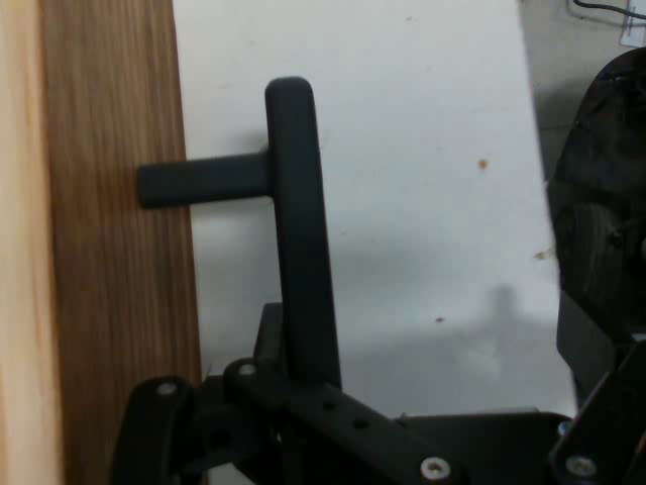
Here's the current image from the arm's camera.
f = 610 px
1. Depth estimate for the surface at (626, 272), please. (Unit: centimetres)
58.9 centimetres
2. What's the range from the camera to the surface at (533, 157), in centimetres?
23.6 centimetres
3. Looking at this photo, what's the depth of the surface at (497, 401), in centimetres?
22.6 centimetres
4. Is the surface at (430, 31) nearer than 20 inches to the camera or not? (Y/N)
Y
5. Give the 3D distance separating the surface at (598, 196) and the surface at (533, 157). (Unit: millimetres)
439 millimetres
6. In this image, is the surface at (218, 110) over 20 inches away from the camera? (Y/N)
N
